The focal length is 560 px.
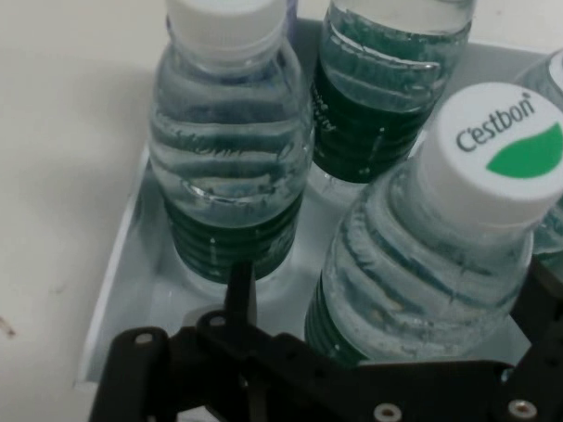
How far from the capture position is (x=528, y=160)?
12.3cm

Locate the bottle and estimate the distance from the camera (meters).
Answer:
(434, 262), 0.145 meters

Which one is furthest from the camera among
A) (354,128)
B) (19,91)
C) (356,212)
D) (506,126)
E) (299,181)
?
(19,91)

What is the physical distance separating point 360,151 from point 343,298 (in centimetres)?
10.9

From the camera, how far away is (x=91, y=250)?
0.304 metres

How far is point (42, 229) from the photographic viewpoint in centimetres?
30.7

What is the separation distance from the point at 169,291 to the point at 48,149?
11.6cm

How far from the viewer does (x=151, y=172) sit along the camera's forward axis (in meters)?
0.244

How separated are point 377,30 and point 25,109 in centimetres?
23.1

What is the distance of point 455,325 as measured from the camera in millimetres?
159

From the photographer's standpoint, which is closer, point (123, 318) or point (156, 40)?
point (123, 318)

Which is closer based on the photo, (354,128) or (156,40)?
(354,128)

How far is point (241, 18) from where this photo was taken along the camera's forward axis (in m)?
0.138

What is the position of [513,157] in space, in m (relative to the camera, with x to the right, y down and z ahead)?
(0.051, -0.012, 0.124)

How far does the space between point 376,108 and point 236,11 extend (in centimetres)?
11.9

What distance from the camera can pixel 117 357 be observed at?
0.123 meters

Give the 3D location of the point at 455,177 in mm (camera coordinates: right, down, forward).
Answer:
(39, -7, 125)

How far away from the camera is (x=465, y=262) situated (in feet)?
0.468
